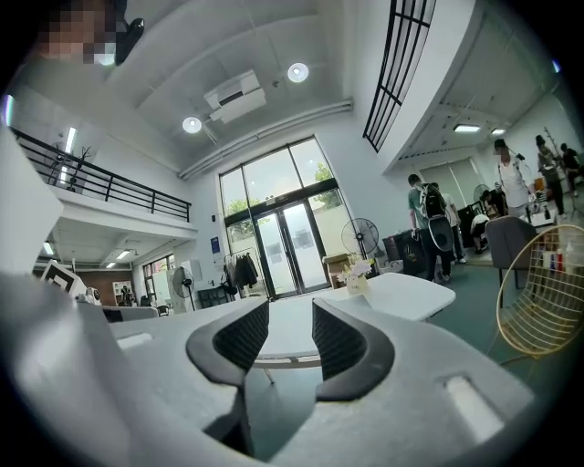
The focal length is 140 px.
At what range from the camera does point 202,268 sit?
379.5 centimetres

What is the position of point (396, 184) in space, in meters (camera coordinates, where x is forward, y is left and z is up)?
(2.905, -2.742, 1.170)

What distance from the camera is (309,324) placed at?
0.512m

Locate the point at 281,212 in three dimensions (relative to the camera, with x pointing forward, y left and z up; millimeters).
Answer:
(3826, 197, 494)

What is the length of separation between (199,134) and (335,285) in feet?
19.424

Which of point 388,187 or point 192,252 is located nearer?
point 388,187

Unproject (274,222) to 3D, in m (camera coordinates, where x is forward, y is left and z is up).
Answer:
(3.838, 0.401, 0.240)

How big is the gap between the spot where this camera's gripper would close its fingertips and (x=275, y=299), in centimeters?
379.0

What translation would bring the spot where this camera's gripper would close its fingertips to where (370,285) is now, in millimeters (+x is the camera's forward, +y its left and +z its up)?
(613, -488, -269)

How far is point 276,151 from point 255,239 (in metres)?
2.896

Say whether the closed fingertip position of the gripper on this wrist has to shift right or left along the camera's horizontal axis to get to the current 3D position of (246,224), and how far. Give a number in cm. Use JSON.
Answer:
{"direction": "left", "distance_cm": 122.6}

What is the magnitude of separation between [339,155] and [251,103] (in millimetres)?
2824

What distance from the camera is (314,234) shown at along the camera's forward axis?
3.510 metres

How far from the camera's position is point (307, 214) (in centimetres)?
363.4

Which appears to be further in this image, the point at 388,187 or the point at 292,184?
the point at 292,184

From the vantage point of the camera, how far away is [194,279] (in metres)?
3.525

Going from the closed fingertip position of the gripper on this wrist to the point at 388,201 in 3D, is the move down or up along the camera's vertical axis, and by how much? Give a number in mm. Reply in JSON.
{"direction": "up", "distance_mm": 774}

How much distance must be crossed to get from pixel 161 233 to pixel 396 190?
242.78 inches

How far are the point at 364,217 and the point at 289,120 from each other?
344.9 centimetres

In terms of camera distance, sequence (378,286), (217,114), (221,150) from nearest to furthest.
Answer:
(378,286)
(217,114)
(221,150)

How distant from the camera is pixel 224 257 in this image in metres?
3.650

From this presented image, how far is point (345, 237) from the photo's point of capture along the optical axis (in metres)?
3.325

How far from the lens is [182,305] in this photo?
329.4 centimetres

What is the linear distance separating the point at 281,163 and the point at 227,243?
2936 mm

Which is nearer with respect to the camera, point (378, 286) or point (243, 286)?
point (378, 286)

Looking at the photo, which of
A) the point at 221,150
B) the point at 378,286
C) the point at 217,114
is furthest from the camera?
the point at 221,150

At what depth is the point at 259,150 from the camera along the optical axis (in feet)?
13.333
